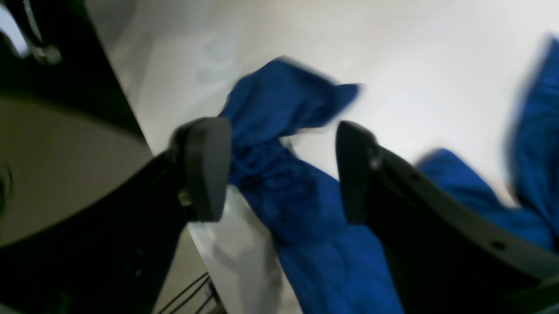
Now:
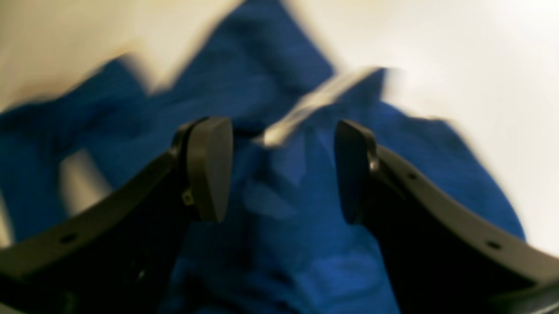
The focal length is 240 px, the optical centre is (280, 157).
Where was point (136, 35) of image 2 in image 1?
[395, 68]
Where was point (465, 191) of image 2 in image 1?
out of view
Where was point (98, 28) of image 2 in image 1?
[362, 54]
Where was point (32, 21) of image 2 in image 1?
[303, 31]
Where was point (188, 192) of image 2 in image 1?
on the gripper
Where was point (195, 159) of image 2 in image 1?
on the gripper
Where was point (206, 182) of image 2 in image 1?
on the gripper
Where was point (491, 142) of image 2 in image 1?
out of view
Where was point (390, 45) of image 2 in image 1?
out of view
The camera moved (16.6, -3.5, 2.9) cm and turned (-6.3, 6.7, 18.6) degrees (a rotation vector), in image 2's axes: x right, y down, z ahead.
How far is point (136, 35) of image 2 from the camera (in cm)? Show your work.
Same point in image 1: (395, 68)
Lens distortion: small
Without the rotation = (395, 68) rotated by (6.3, -6.7, -18.6) degrees = (329, 13)
Disparity in x = 329 - 136 = 193 px
Pixels from centre = 329 - 280 = 49 px
Depth = (focal length * move right - pixels from centre * move ahead) / disparity = (240 * 16.6 - 49 * 2.9) / 193 = (3984 - 142.1) / 193 = 3841.9 / 193 = 19.9 cm
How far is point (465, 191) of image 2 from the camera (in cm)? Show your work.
Same point in image 1: out of view, so can't triangulate
Estimated depth ≈ 17.8 cm
